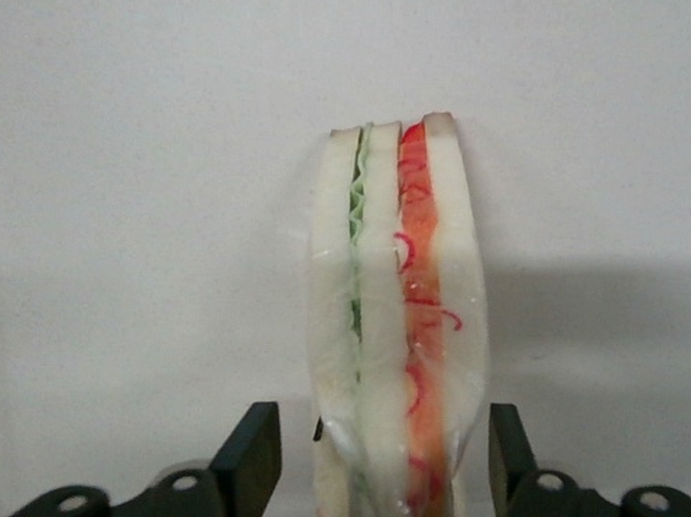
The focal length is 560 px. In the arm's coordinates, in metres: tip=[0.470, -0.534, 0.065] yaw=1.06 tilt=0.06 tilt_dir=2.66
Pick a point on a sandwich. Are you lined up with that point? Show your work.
Sandwich: pixel (396, 327)
Where the gripper would land: (387, 426)
Gap right in the picture ~ 0.004 m
Gap up in the picture ~ 0.033 m
Picture right, in the arm's axes = (cos(yaw), sin(yaw)) = (cos(1.06), sin(1.06)) = (0.489, 0.872)
Picture up, in the arm's axes = (-sin(yaw), cos(yaw)) = (-0.872, 0.489)
Move = gap right * picture right + gap up * picture up = 0.004 * (0.489, 0.872) + 0.033 * (-0.872, 0.489) = (-0.027, 0.020) m
Goal = tip + move = (0.470, -0.534) + (-0.027, 0.020) = (0.443, -0.514) m
Distance to move = sqrt((-0.027)**2 + 0.020**2) = 0.034 m
Lined up (within 0.02 m)? 0.034 >= 0.02, so no
